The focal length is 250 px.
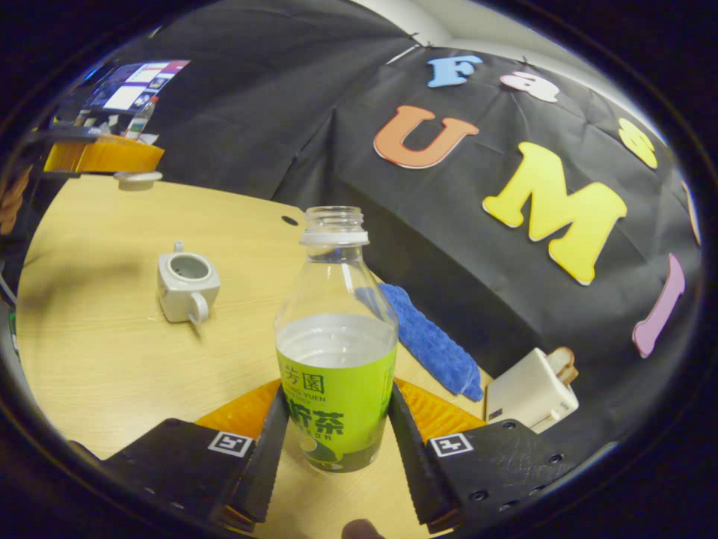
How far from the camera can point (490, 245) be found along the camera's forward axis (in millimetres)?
531

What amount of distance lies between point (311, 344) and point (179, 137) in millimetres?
1181

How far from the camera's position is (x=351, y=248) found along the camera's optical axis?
0.108 meters

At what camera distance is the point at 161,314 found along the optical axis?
0.732 ft

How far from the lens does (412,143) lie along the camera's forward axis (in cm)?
67.0

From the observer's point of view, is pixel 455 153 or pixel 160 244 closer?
pixel 160 244

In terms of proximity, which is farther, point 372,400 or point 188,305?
point 188,305

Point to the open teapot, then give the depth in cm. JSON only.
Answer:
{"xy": [187, 284], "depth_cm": 20.6}

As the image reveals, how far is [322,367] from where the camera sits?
0.297 ft

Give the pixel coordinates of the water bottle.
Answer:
[336,343]

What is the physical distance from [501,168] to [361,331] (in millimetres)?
675

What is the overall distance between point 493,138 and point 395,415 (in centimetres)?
78.8

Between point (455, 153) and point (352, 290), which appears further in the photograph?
point (455, 153)

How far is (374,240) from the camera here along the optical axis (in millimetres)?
722

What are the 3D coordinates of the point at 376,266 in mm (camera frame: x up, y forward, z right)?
(9, 717, 53)

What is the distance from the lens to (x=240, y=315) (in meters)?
0.298

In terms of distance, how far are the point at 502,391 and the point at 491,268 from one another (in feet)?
1.072

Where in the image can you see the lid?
(137,178)

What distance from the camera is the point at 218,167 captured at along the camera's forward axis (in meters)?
0.767

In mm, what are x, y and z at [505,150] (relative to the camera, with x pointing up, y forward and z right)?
(391, 512, 430)
